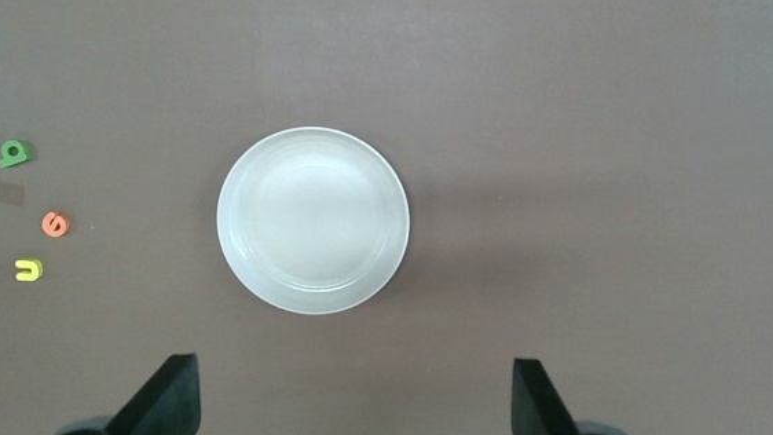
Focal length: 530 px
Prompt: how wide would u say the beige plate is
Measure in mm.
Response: 200 mm

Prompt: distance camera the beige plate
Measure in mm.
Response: 569 mm

